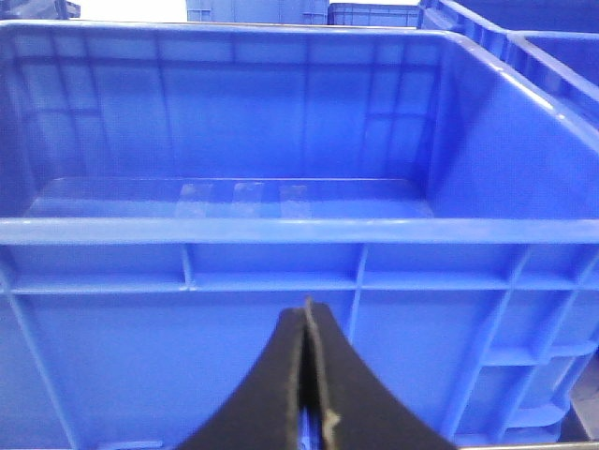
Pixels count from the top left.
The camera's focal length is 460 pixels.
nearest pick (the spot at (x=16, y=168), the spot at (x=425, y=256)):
The spot at (x=425, y=256)
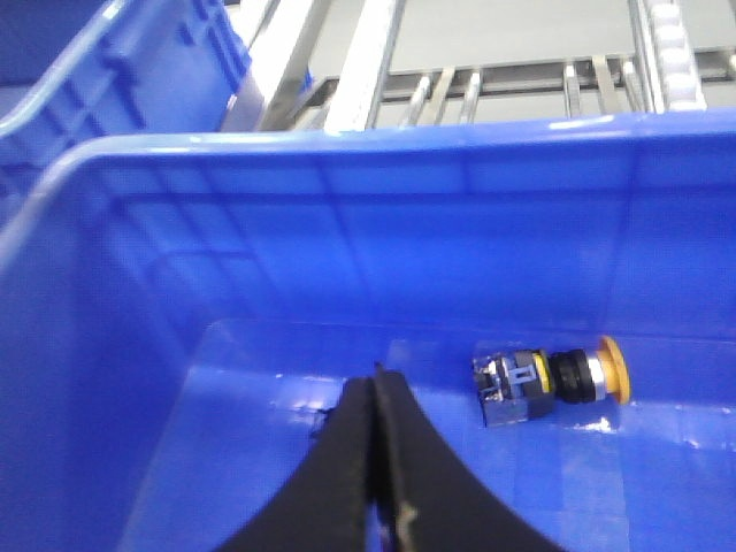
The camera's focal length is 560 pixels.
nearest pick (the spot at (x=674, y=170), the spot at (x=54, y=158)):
The spot at (x=674, y=170)
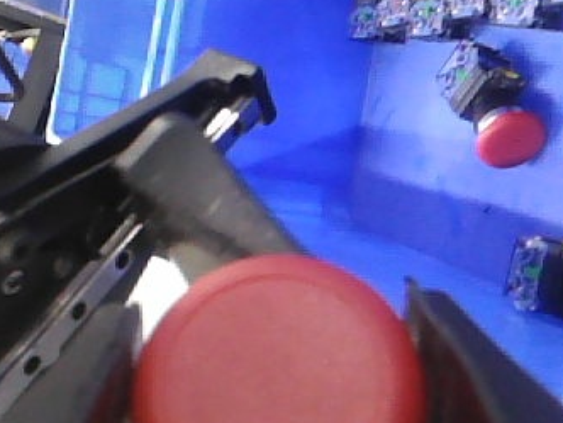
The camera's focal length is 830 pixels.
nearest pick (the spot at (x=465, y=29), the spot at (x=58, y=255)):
The spot at (x=58, y=255)
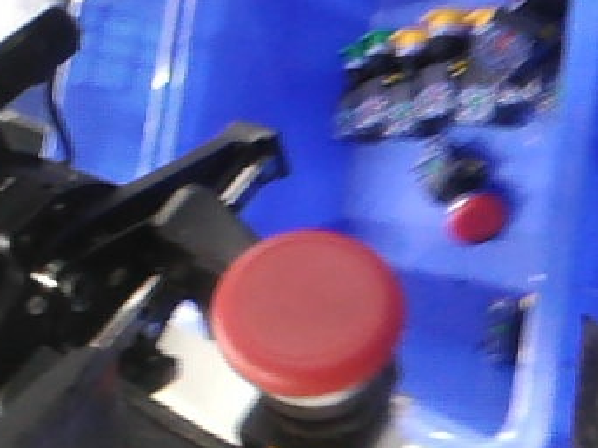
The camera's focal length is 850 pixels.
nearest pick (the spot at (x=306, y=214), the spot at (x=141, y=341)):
The spot at (x=141, y=341)
